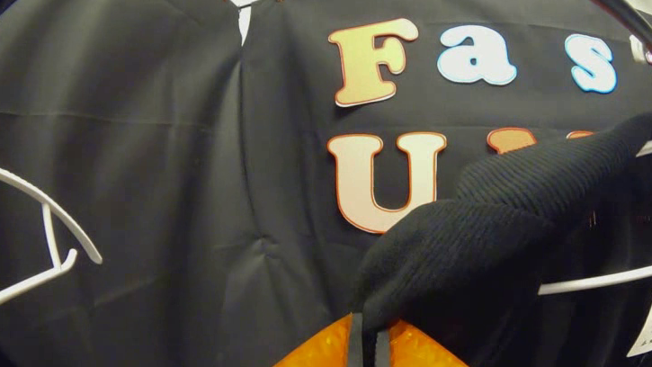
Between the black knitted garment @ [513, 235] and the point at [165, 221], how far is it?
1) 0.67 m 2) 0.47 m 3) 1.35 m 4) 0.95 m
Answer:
1
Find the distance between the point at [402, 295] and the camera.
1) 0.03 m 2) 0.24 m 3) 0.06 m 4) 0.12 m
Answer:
4
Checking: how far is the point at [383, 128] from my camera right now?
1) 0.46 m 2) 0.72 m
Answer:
2
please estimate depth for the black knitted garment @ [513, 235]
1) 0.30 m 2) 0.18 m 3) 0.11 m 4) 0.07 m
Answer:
3
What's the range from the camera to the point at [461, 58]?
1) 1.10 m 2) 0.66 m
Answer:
2
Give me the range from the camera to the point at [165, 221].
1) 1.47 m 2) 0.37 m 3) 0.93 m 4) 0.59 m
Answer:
4
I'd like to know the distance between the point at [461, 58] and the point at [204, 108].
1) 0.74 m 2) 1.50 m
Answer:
1
